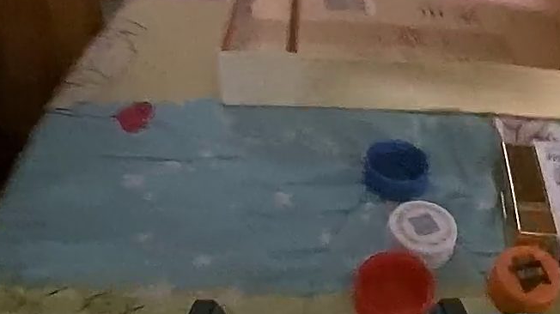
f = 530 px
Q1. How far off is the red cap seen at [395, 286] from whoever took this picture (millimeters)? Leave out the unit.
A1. 193

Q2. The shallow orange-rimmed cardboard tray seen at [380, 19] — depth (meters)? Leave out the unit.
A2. 0.346

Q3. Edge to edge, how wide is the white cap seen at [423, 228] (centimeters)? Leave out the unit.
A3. 3.0

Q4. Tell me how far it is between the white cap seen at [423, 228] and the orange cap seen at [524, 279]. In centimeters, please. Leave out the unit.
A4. 4.6

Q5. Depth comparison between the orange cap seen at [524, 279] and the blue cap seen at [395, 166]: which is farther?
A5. blue cap

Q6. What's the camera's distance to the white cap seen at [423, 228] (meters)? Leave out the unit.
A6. 0.212

